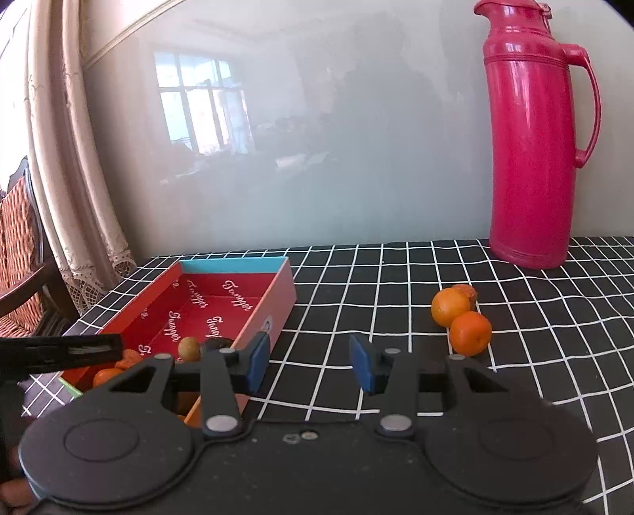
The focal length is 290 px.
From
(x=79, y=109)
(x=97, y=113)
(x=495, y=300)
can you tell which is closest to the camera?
(x=495, y=300)

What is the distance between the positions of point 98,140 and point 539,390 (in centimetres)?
90.3

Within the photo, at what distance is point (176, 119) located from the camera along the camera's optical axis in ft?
1.556

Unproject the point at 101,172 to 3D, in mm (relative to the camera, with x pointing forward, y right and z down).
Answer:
(525, -479, -221)

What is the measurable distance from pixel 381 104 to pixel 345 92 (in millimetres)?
57

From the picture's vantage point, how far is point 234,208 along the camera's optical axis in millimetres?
527

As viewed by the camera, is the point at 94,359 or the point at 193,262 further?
the point at 193,262

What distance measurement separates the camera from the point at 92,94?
483 mm

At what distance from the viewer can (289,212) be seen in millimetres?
501

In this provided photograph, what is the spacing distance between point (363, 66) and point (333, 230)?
0.899 ft

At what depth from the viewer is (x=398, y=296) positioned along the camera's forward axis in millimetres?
329

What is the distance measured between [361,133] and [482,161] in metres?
0.193

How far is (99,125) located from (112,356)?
0.666 m

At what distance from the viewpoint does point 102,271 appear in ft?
1.938

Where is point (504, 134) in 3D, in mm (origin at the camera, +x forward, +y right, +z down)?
(285, 245, -170)

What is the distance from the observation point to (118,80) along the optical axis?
45.5cm

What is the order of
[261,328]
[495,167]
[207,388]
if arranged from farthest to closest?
[495,167] → [261,328] → [207,388]

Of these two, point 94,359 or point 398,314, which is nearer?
point 94,359

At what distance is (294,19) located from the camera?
34.3cm

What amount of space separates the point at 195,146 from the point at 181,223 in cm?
16.8

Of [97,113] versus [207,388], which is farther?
[97,113]

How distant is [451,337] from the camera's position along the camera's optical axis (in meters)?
0.231

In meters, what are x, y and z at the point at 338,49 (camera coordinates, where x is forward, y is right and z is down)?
(0.356, 0.043, -0.331)
